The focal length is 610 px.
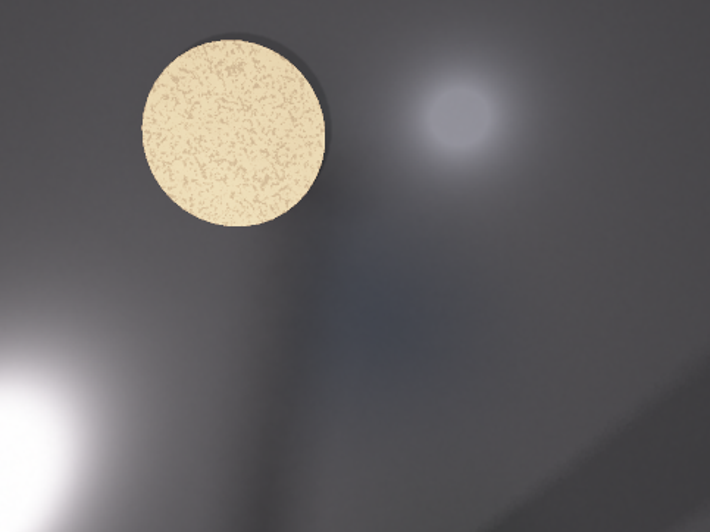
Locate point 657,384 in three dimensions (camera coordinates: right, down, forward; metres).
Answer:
(0.187, 0.074, 0.391)

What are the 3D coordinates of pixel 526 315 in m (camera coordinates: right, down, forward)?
(0.101, 0.030, 0.371)

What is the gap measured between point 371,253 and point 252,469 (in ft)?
0.526

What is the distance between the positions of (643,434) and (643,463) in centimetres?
2.2

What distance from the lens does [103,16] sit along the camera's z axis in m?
0.305

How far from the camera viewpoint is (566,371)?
0.384 meters

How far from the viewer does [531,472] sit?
40.3 cm

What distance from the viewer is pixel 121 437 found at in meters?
0.373

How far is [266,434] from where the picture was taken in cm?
38.0

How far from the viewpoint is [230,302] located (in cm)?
35.4

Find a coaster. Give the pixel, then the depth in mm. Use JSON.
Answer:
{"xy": [232, 133], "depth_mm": 323}

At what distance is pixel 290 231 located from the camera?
0.345 metres

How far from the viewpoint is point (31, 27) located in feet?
0.996
